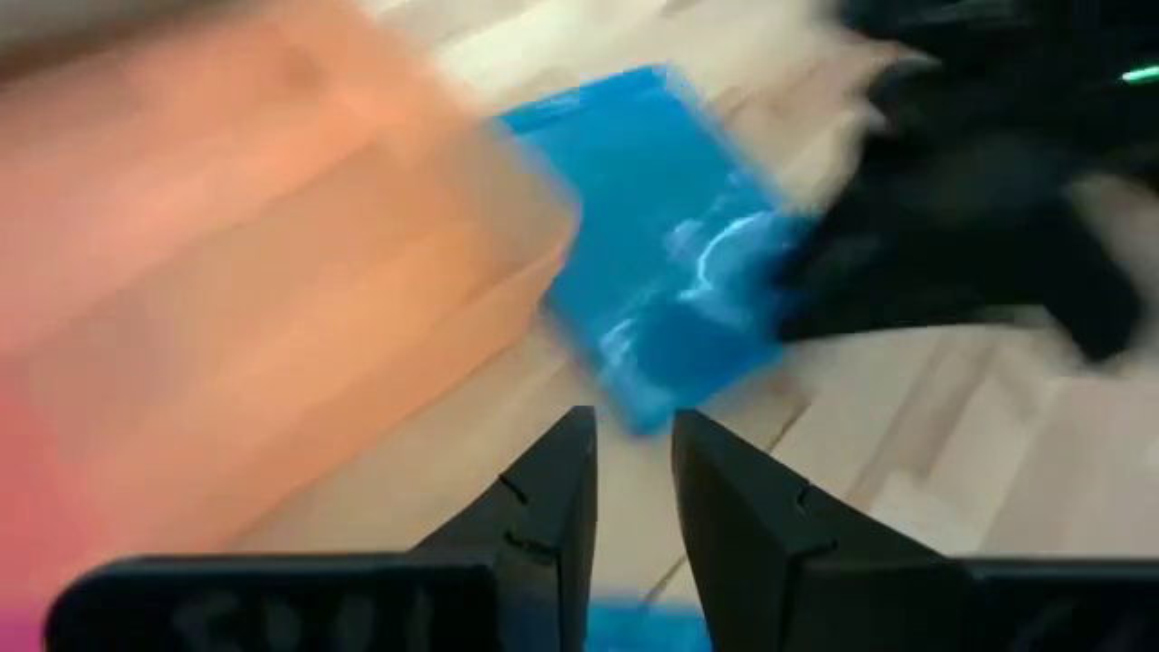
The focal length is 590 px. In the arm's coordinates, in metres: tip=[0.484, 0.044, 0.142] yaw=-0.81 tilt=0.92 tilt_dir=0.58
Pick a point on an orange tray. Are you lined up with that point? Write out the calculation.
Orange tray: pixel (272, 272)
Where the gripper would land if lowered vertically: (527, 568)
Gap right in the picture ≈ -0.123 m
Gap up in the picture ≈ 0.120 m
Picture right, in the arm's axes = (cos(yaw), sin(yaw)) = (cos(-0.81), sin(-0.81)) = (0.689, -0.724)
Picture up, in the arm's axes = (-sin(yaw), cos(yaw)) = (0.724, 0.689)
Move = gap right × picture right + gap up × picture up = -0.123 × (0.689, -0.724) + 0.120 × (0.724, 0.689) = (0.002, 0.172) m
Goal = tip + move = (0.484, 0.044) + (0.002, 0.172) = (0.486, 0.216) m
Distance to move = √(0.002² + 0.172²) = 0.172 m
Lined up (within 0.02 m)? 0.172 ≥ 0.02, so no
